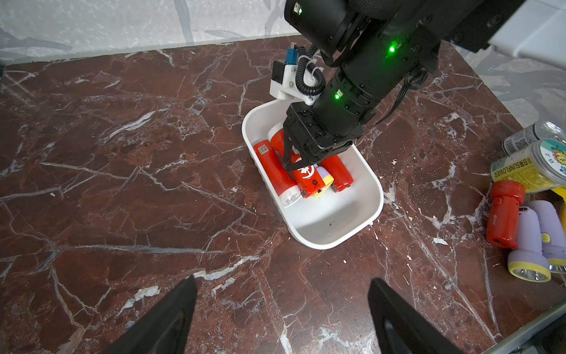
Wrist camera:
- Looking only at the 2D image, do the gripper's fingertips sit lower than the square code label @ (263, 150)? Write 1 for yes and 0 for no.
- 1
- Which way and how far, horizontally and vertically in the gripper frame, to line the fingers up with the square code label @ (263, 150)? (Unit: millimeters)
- left by 32mm, then down by 33mm
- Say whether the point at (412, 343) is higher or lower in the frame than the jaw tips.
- lower
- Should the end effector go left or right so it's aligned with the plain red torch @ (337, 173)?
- right
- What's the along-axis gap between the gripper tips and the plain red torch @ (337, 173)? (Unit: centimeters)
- 25.3cm
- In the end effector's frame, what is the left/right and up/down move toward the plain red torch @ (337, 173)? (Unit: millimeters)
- right by 98mm, then down by 68mm
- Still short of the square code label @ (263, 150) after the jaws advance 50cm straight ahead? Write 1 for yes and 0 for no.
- 0
